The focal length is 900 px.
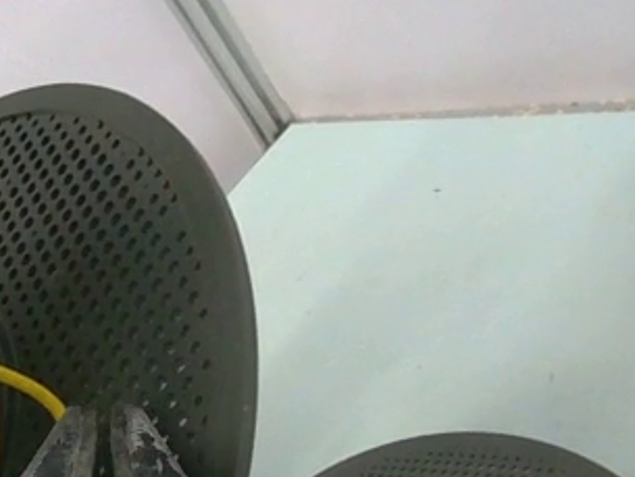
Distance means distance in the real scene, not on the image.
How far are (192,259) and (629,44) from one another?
1.782 feet

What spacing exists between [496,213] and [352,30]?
233 millimetres

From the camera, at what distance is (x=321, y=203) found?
0.73 metres

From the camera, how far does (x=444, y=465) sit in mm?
383

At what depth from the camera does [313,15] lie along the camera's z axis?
782 mm

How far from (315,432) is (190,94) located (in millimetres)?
431

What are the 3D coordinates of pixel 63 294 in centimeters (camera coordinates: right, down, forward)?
(-4.8, 1.0, 16.4)

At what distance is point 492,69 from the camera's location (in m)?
0.72

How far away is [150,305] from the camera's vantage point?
0.15m

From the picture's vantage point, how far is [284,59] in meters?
0.85

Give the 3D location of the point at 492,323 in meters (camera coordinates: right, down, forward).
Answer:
(0.094, 0.049, 0.536)

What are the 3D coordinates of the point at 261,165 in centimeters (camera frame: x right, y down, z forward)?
(-5.4, -6.5, 82.7)

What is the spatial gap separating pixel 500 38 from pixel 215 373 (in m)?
0.59

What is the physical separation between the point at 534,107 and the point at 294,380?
0.29 meters

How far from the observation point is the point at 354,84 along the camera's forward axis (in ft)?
2.67

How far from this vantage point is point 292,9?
2.598 ft

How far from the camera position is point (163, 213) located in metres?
0.16
